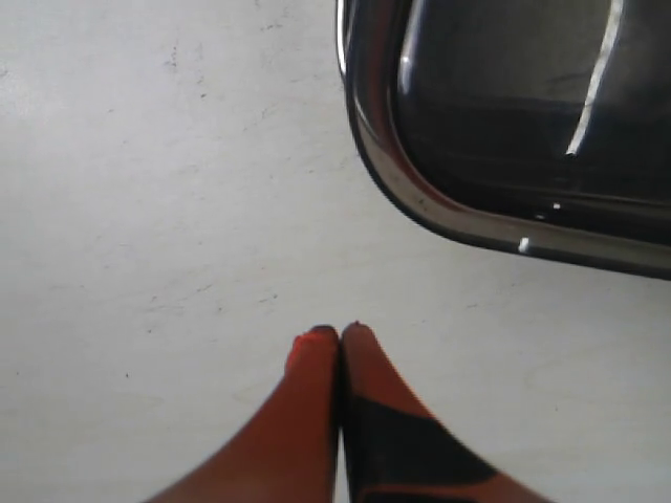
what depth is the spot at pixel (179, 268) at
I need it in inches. 8.6
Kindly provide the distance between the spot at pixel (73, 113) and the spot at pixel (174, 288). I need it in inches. 3.1
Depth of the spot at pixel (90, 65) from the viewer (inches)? 7.5
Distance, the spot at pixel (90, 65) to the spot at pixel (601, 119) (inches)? 7.2
